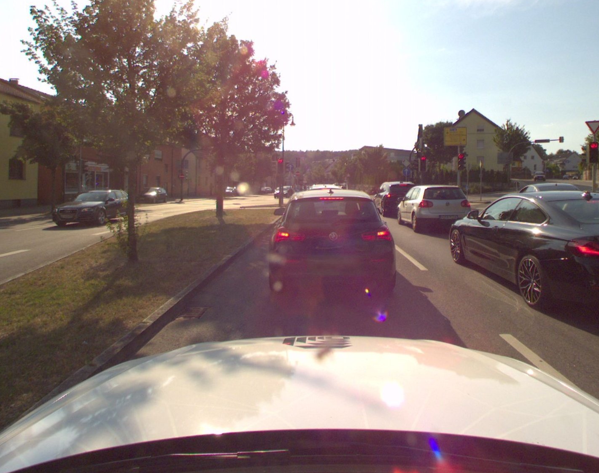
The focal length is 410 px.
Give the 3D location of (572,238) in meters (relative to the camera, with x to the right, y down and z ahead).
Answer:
(2.96, 0.01, 4.38)

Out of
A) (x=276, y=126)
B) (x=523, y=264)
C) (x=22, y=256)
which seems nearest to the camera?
(x=523, y=264)

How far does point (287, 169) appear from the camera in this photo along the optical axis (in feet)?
106

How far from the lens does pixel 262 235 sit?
1226 cm

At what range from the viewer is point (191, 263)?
7.56 metres

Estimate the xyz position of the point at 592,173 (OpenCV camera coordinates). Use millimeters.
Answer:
(55247, -11650, 74350)

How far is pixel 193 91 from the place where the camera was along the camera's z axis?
7.02 m

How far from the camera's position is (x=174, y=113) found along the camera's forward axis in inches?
297

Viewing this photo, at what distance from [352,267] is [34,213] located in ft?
81.3

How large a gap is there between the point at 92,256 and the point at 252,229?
17.6 ft

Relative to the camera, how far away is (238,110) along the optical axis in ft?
51.1

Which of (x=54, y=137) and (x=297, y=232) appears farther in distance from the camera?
(x=54, y=137)

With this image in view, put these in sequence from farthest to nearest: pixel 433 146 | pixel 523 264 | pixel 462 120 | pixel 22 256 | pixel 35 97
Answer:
pixel 462 120 → pixel 433 146 → pixel 35 97 → pixel 22 256 → pixel 523 264

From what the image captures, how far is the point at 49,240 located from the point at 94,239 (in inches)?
50.9

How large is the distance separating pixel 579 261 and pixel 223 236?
28.8 feet

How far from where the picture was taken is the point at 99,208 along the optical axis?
653 inches

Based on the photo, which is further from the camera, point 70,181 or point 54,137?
point 70,181

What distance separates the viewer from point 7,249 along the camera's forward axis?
34.2 feet

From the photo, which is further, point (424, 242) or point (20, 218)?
point (20, 218)

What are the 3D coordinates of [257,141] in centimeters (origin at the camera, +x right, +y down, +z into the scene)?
(-166, -385, 1628)

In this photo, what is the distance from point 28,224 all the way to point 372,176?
2168 inches

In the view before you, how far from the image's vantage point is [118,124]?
252 inches

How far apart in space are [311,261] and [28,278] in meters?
4.52
